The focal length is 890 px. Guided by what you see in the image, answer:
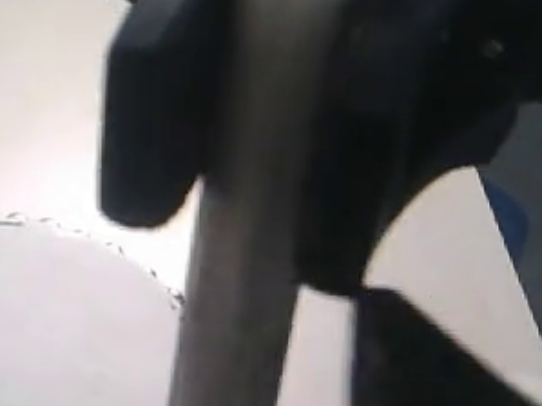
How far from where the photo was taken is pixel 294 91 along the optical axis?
0.298 ft

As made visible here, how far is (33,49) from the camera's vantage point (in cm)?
62.9

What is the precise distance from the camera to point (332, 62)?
0.297 ft

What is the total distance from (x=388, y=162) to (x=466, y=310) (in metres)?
0.522

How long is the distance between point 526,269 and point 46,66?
1870mm

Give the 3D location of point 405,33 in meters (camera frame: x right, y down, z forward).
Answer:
(0.013, -0.016, 0.087)

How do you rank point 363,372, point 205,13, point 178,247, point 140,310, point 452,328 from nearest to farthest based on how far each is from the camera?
point 205,13 → point 363,372 → point 140,310 → point 178,247 → point 452,328

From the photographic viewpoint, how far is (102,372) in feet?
0.885

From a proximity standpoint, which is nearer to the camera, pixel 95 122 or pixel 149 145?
pixel 149 145

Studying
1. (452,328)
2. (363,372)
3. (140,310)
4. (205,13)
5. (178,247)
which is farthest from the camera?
(452,328)

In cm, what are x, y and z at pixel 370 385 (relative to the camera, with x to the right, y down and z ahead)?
(1.1, 2.0, 10.5)

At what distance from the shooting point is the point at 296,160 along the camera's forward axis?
94 millimetres

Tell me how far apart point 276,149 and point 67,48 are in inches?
23.26

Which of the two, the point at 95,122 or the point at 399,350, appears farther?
the point at 95,122

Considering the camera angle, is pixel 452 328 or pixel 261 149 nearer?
pixel 261 149

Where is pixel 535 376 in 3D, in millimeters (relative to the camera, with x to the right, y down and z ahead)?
(154, 100, 569)

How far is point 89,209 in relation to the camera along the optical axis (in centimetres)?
50.8

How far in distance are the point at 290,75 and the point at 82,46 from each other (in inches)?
23.76

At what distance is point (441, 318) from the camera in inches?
22.62

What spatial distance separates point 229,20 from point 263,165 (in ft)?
0.051

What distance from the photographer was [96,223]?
0.501 metres

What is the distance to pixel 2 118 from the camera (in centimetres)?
54.2

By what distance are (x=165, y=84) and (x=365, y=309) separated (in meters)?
0.042
